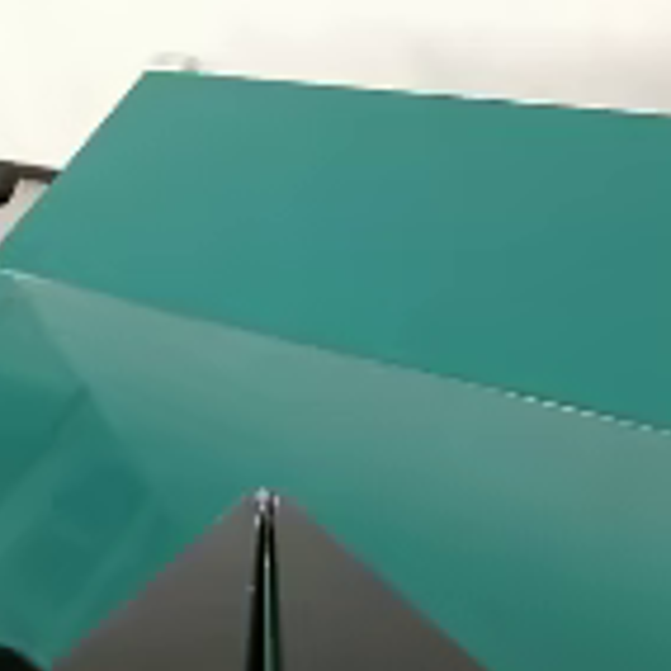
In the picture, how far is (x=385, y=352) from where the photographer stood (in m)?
0.775

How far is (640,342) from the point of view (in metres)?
0.724

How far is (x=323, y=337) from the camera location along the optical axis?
797 mm

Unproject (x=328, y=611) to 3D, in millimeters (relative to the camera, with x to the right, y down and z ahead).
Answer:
(-1, 31, 122)

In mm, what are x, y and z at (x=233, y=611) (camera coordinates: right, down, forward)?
(-12, 33, 126)

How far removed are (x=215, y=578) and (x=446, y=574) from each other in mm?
542

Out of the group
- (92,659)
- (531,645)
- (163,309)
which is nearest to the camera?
(92,659)

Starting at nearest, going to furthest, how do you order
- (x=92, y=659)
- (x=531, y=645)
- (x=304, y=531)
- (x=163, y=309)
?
(x=92, y=659)
(x=304, y=531)
(x=531, y=645)
(x=163, y=309)

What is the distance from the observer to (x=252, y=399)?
786 millimetres

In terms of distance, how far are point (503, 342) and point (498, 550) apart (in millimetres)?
155

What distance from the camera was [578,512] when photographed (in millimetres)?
668

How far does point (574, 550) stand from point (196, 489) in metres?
0.253

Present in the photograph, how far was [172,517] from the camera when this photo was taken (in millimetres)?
732

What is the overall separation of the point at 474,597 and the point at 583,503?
3.54 inches

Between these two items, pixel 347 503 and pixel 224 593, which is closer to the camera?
pixel 224 593

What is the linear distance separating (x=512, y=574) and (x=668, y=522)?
9.4 centimetres

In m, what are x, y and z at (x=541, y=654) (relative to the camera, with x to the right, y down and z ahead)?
(0.112, 0.176, 0.610)

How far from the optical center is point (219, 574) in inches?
5.25

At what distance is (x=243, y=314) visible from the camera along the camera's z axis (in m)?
0.834

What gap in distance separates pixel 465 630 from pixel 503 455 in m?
0.126

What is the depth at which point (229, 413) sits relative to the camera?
783mm

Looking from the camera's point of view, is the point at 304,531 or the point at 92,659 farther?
the point at 304,531

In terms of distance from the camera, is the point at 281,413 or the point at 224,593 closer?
the point at 224,593
